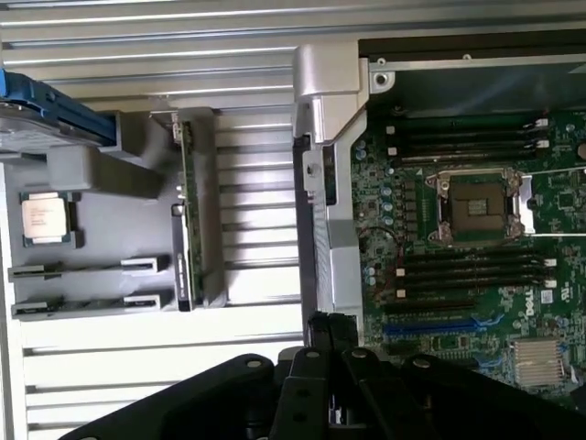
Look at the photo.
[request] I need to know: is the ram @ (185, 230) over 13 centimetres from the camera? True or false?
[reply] true
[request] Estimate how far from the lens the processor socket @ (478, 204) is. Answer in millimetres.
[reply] 355 millimetres
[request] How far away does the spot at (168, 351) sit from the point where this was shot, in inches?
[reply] 14.5 inches
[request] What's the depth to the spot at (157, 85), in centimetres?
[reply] 36.6 centimetres
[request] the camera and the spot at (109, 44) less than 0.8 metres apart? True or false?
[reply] true
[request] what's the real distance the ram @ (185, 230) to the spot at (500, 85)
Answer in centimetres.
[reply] 26.2 centimetres
